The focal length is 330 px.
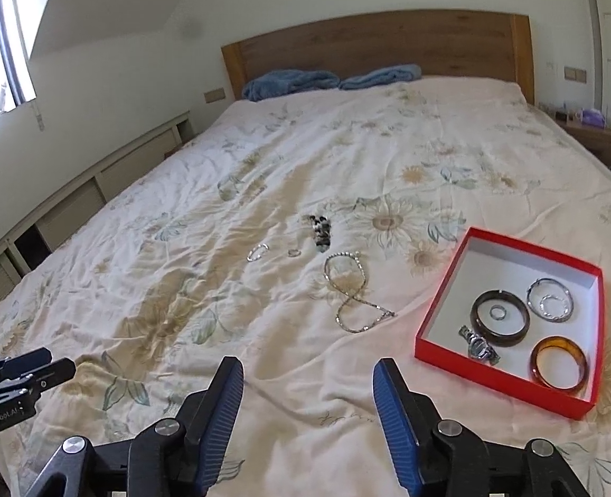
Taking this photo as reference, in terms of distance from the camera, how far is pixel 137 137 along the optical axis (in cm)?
180.6

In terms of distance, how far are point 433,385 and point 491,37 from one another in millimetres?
1911

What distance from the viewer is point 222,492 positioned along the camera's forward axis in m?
0.220

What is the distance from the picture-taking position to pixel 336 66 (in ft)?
5.600

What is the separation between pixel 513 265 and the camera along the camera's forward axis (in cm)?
38.5

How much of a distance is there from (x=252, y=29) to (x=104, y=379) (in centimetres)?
211.1

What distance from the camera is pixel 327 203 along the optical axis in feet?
2.049

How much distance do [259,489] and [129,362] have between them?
0.263m

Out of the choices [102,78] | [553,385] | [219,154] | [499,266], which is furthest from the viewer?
[102,78]

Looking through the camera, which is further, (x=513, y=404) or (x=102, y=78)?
(x=102, y=78)

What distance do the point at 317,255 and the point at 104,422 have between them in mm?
391

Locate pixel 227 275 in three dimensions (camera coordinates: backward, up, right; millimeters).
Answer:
(-519, -42, -126)

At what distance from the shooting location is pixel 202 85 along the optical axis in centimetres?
207.5

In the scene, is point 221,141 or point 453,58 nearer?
point 221,141

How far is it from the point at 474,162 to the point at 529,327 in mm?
490

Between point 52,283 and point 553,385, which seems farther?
point 52,283

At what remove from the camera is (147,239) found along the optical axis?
0.649 metres

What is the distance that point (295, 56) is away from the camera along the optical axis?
1745mm

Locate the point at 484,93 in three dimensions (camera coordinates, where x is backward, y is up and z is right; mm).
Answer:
(-1187, 716, 793)

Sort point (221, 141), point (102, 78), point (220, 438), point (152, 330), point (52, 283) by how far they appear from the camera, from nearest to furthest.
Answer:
point (220, 438) < point (152, 330) < point (52, 283) < point (221, 141) < point (102, 78)

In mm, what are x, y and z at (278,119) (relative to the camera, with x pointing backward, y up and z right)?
(-1412, 595, -125)

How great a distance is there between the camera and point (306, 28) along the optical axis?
1.631 meters

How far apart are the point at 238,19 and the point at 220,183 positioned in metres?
1.611
